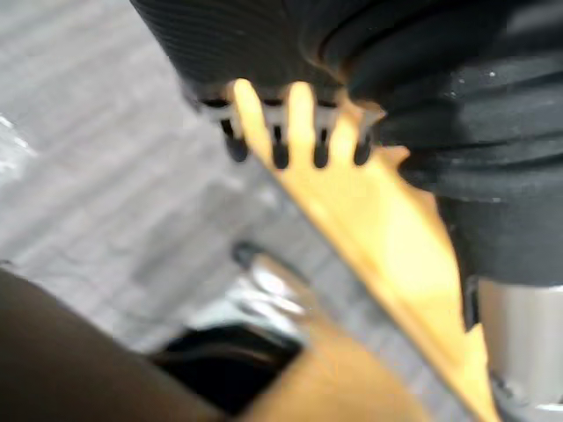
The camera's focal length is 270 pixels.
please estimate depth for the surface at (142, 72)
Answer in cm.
56.9

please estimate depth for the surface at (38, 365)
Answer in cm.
9.2

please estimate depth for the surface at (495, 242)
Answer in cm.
8.0

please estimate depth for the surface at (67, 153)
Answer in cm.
51.8

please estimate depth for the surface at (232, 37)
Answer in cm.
7.0

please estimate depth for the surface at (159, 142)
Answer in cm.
56.0

